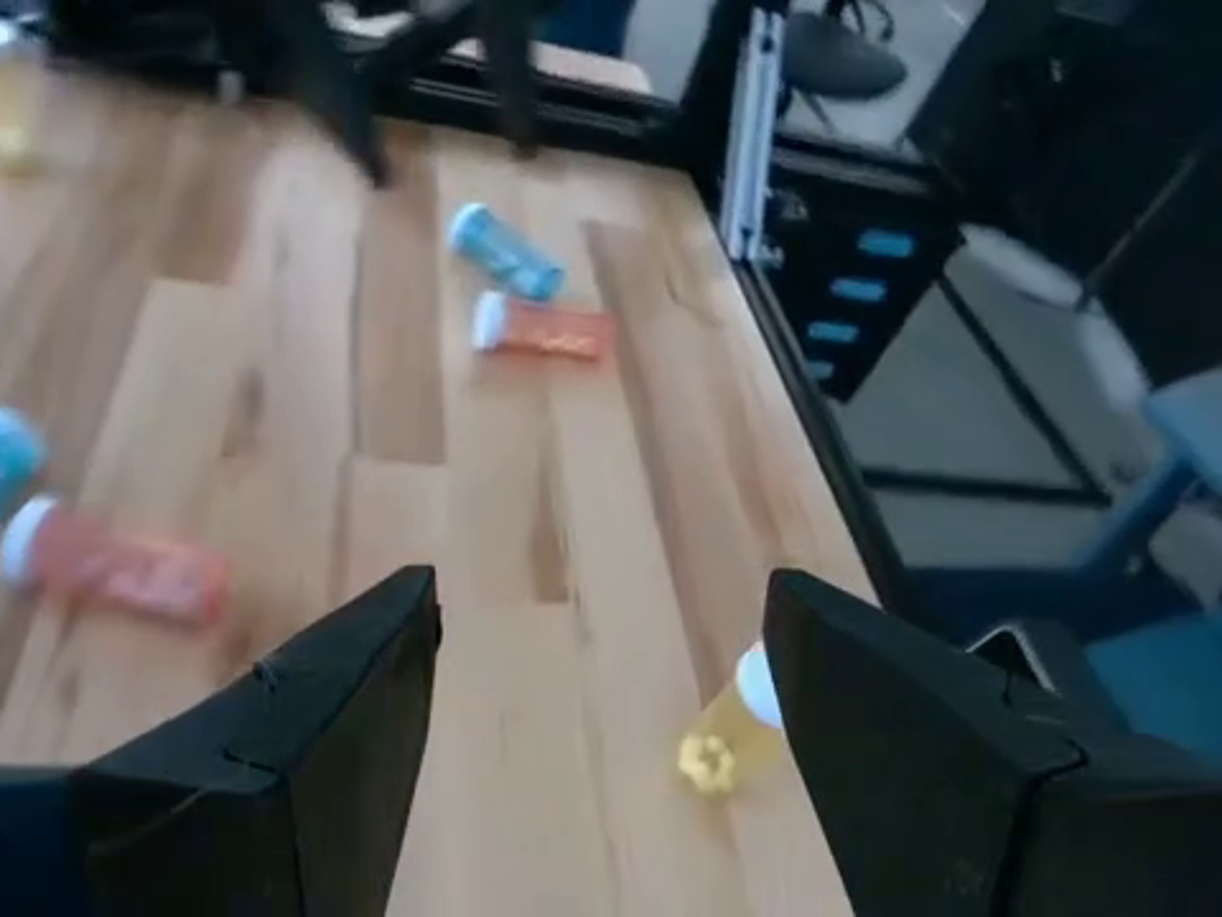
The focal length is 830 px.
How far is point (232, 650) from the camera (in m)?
0.264
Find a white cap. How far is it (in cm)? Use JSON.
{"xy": [24, 523], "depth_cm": 25.0}
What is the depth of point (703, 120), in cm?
56.0
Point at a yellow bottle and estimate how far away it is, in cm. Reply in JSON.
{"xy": [731, 742], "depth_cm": 26.2}
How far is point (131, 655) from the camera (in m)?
0.254
